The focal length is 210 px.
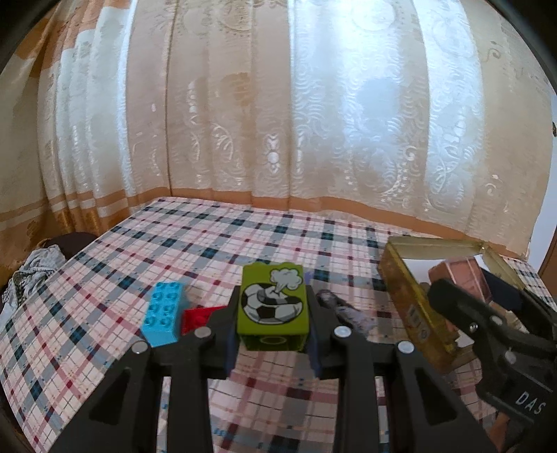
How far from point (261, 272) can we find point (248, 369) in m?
0.116

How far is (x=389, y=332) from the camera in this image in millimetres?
195

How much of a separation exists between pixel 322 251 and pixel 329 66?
337 mm

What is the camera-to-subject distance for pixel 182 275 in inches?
10.50

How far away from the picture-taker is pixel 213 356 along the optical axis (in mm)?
69

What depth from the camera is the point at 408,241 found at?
28.0 centimetres

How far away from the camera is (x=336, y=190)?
1.387ft

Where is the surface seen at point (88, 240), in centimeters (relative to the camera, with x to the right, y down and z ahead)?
(-70.5, 0.6, 59.2)

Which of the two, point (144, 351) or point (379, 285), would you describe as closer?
point (144, 351)

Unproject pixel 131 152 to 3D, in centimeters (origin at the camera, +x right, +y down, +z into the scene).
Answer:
(-36.2, -22.1, 42.6)

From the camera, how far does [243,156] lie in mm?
418

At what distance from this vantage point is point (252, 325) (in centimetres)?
8.5

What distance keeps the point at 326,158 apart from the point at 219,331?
38.5cm

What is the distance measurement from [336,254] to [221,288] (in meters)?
0.179

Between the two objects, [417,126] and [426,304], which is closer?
[426,304]

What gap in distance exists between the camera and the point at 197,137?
0.413 meters

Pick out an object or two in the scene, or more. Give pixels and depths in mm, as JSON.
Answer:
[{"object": "green brick", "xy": [274, 307], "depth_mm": 91}]
